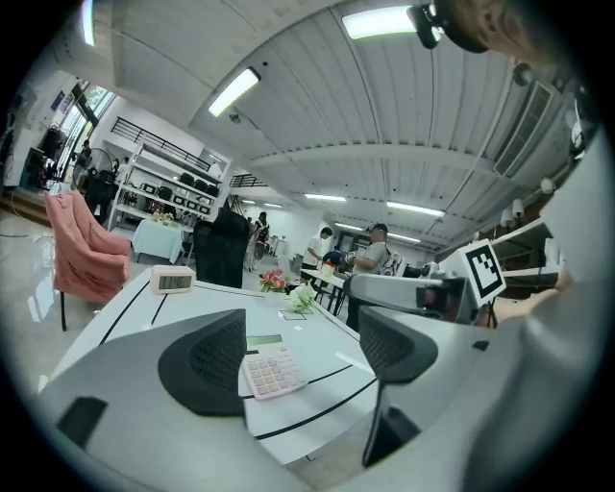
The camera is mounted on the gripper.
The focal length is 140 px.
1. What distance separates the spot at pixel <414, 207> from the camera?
about 8.7 ft
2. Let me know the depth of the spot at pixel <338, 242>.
about 17.1 ft
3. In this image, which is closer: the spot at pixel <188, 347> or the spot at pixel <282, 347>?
the spot at pixel <188, 347>
